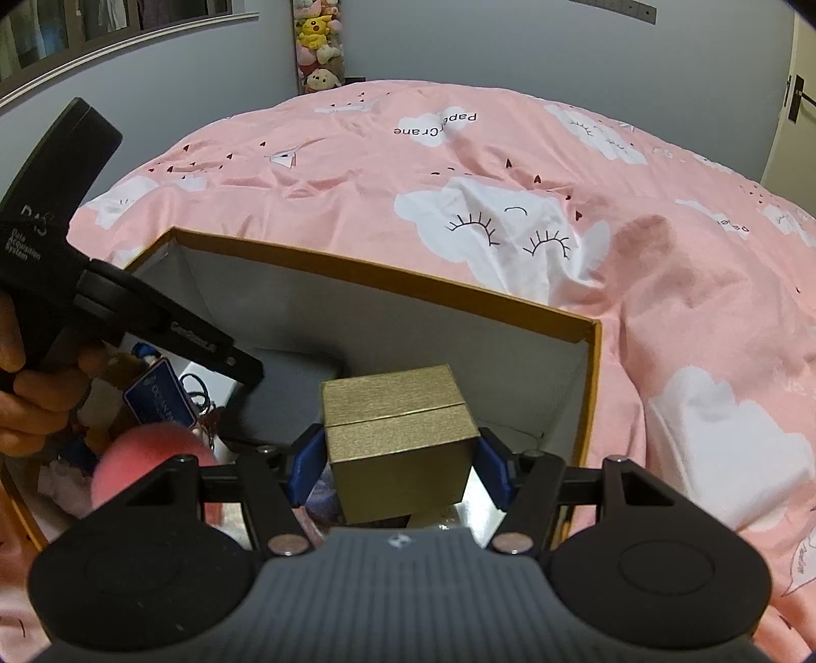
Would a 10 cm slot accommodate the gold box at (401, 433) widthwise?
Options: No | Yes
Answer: Yes
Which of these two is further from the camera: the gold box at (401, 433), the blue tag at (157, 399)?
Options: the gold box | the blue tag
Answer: the blue tag
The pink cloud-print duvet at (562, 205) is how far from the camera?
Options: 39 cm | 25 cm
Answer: 39 cm
